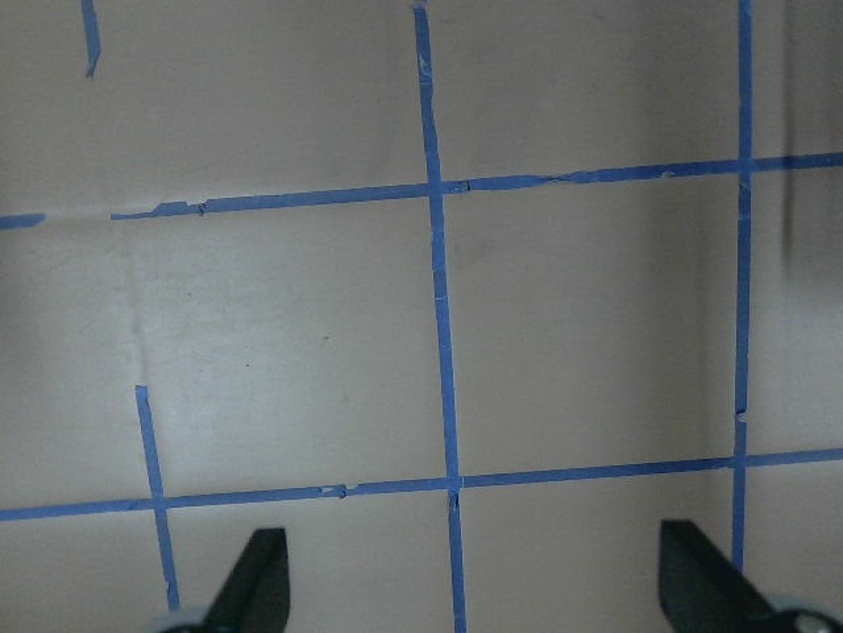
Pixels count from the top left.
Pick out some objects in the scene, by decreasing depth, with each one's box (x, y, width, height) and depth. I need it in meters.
blue tape strip: [0, 500, 154, 22], 0.508 m
blue tape strip: [746, 448, 97, 19], 0.507 m
blue tape strip: [136, 385, 44, 226], 0.504 m
blue tape strip: [0, 214, 46, 17], 0.469 m
blue tape strip: [753, 153, 90, 18], 0.466 m
blue tape strip: [414, 4, 52, 629], 0.448 m
blue tape strip: [82, 0, 19, 78], 0.446 m

